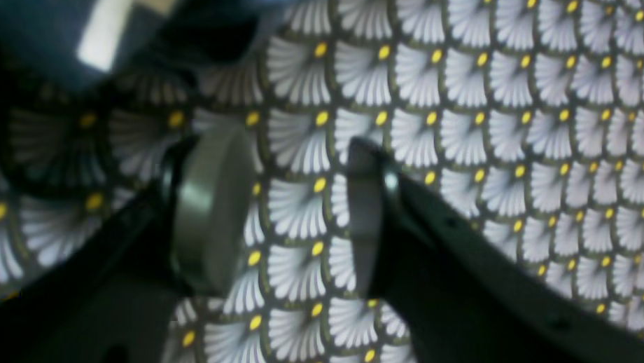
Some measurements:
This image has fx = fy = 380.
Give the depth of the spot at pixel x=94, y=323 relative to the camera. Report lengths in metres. It's roughly 0.060 m from the lens.
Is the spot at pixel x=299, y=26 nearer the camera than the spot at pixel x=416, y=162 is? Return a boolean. True
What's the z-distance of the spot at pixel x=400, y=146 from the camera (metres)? 0.174 m or so.
